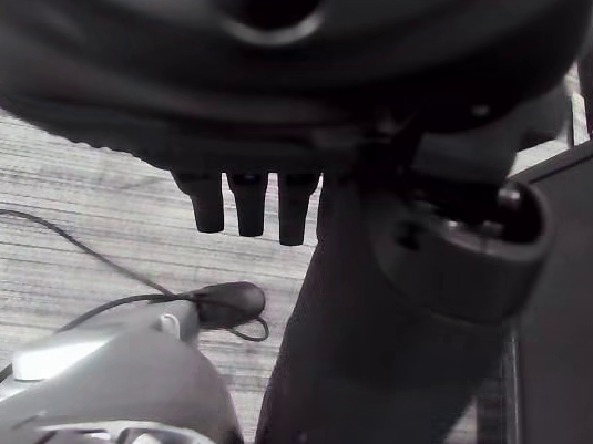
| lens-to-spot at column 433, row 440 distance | 7.0 centimeters |
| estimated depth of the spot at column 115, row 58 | 4.8 centimeters |
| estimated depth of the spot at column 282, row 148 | 6.1 centimeters |
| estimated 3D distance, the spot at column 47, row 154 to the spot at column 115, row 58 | 70.1 centimeters |
